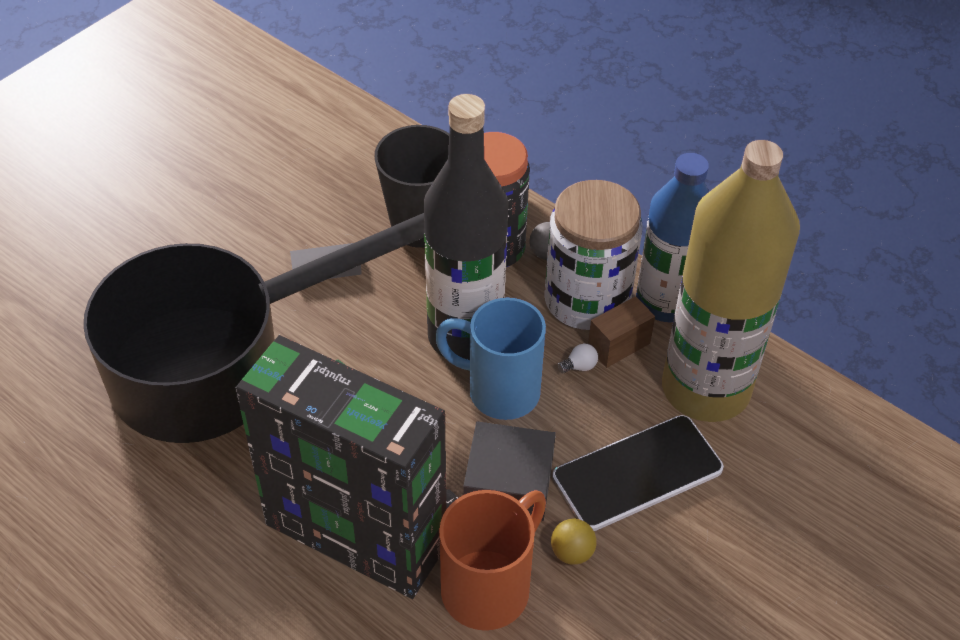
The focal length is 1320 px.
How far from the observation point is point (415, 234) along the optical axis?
1253 mm

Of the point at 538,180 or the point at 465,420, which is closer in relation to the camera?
the point at 465,420

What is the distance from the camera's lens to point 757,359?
1.21 metres

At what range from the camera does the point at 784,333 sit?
213.1cm

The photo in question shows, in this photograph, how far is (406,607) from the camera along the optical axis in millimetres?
1135

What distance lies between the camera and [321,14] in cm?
263.2

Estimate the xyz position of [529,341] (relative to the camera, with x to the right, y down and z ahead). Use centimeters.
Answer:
(4.7, 2.1, 125.8)

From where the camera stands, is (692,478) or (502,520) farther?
(692,478)

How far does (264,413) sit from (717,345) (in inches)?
16.09

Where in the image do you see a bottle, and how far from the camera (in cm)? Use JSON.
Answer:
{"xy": [731, 288], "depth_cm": 111.2}

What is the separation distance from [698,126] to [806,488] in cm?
133.0

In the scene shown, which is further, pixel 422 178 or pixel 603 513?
pixel 422 178

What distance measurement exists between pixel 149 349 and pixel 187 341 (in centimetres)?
3.8

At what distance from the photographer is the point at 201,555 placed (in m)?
1.16

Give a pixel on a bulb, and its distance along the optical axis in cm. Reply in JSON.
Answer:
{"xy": [580, 359], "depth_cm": 128.0}

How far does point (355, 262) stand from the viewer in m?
1.25

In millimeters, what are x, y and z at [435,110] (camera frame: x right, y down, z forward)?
(-83, -390, 2457)

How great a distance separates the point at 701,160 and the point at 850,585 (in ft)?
1.32

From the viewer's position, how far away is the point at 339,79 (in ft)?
5.14
